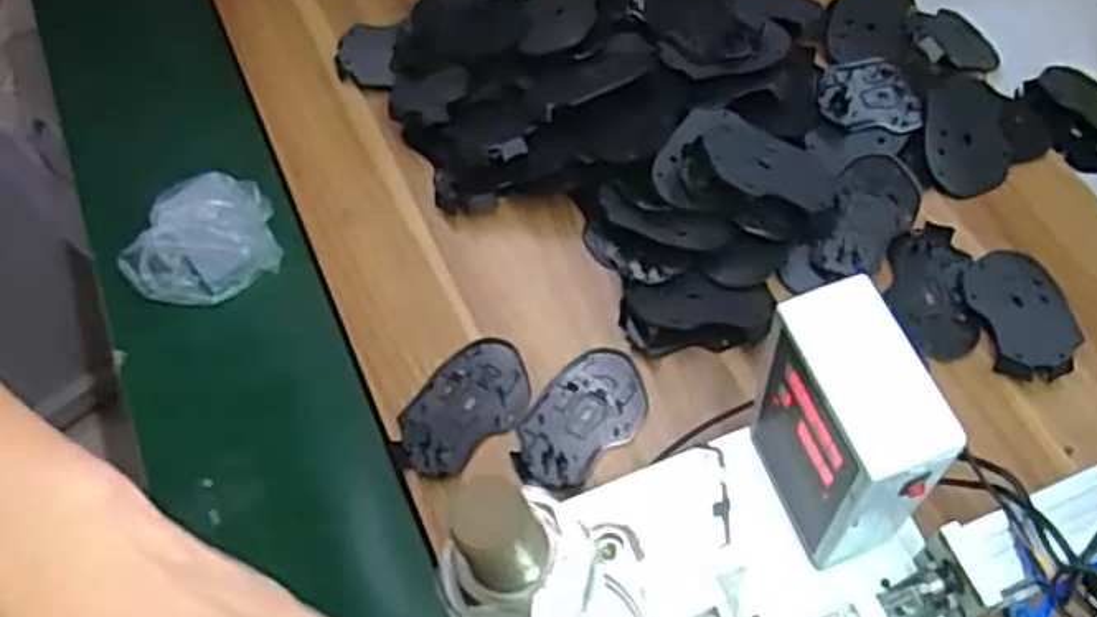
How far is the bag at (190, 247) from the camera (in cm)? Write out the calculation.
Opposite edges: (119, 255), (283, 255)
Actual size: about 13.7 cm
Size in pixels = 283 - 119 = 164 px
Focal length: about 940 px
Distance from the camera = focal length * actual size / size in pixels = 940 * 13.7 / 164 = 78.5 cm
